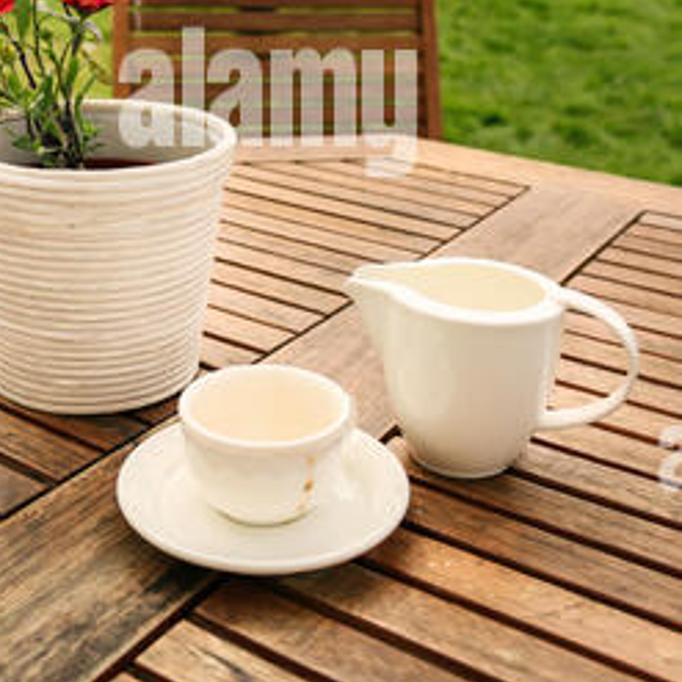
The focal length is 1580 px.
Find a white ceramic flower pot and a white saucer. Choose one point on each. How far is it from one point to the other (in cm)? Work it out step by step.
White ceramic flower pot: at (89, 258), depth ≈ 74.5 cm
White saucer: at (260, 548), depth ≈ 63.8 cm
Difference across the image ≈ 13.6 cm
Depth difference = 74.5 - 63.8 = 10.7 cm
Total distance = sqrt(difference across the image^2 + depth difference^2) = sqrt(13.6^2 + 10.7^2) = 17.3 cm
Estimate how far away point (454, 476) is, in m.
0.717
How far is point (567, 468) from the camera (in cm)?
72.9
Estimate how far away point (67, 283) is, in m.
0.751
